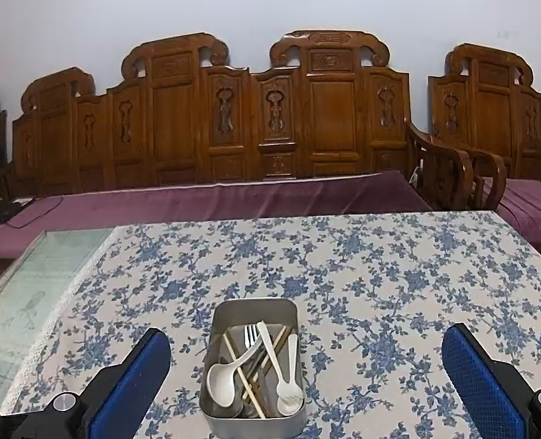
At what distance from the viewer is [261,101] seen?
142.1 cm

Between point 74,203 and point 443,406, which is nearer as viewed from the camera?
point 443,406

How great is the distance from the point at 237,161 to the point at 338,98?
52.0 cm

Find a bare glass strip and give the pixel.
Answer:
[26,300]

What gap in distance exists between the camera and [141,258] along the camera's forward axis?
2.409 feet

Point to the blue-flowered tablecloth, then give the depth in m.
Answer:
(391, 300), 0.553 m

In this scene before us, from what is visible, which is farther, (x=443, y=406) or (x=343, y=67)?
(x=343, y=67)

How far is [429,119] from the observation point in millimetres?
1430

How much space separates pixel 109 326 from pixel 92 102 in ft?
4.420

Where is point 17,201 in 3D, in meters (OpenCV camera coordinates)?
(-1.410, -0.118, 1.502)

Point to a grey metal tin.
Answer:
[255,422]

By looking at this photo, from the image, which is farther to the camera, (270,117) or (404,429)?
(270,117)

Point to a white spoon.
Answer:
(222, 380)

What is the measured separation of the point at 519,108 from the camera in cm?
130.3

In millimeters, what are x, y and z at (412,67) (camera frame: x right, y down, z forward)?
(636, -716, 1357)

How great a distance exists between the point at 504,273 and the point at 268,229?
55.1 centimetres

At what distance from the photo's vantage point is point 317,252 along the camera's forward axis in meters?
0.712

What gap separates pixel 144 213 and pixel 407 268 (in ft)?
3.195

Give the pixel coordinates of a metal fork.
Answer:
(251,333)

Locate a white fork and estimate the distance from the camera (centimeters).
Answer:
(288, 389), 39.9 centimeters

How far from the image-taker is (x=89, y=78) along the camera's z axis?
1435 millimetres

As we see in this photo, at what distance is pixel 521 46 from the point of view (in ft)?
4.008

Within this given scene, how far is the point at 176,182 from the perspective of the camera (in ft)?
4.975
